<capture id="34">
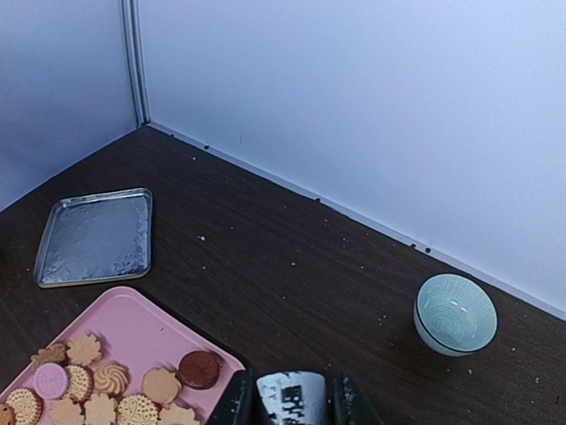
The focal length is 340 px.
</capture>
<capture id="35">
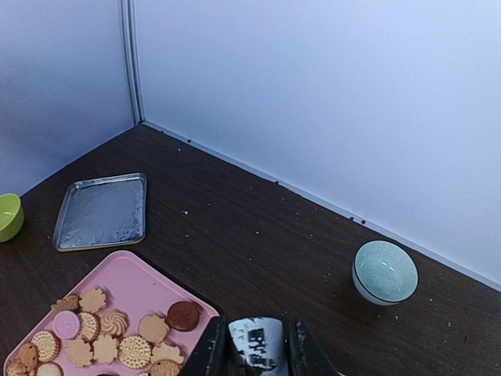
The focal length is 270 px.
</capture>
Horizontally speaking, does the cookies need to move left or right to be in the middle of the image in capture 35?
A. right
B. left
A

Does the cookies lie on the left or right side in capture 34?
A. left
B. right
A

